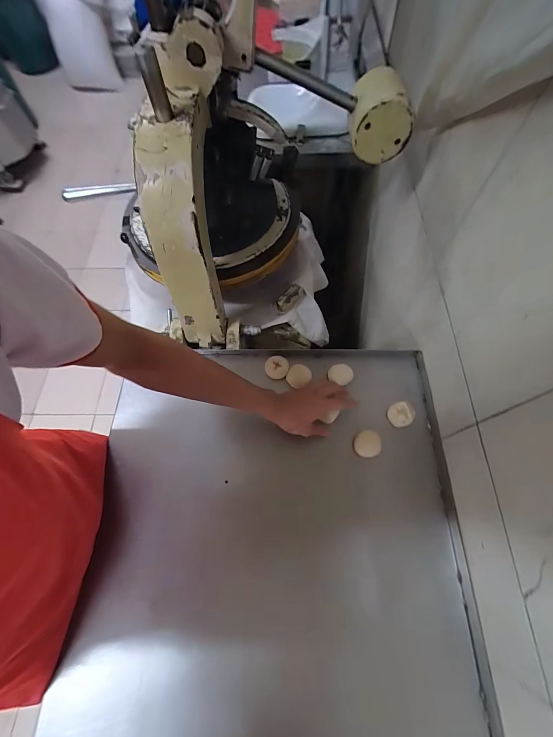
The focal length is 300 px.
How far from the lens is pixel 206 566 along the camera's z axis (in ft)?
1.80

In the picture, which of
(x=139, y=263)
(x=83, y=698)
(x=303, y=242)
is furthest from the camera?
(x=303, y=242)

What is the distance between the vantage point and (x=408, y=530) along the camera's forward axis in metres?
0.57

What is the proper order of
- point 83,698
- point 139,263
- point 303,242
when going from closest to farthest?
point 83,698
point 139,263
point 303,242

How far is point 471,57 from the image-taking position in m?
0.39

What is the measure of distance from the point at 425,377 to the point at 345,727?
547 millimetres

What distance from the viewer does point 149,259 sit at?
2.146ft

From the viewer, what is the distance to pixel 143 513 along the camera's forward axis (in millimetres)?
564

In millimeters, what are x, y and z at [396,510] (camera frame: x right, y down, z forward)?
(233, 276, 594)

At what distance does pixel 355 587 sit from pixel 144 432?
48.1 cm

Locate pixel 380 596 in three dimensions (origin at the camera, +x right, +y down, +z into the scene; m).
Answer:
(0.180, 0.396, 0.529)

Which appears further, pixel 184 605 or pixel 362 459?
pixel 362 459

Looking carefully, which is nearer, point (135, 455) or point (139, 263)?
point (135, 455)

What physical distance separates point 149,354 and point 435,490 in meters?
0.57

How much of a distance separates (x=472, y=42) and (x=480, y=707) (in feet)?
2.82

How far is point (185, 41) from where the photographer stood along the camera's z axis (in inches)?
17.06

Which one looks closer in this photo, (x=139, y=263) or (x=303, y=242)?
(x=139, y=263)

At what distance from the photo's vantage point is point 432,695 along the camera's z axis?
0.43 m

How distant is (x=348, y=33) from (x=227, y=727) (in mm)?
1368

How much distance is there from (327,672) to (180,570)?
0.911 feet

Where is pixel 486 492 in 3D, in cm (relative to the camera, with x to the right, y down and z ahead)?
(35.2, 20.9, 51.2)

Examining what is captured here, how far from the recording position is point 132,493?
57.1 centimetres

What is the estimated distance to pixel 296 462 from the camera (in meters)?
0.64
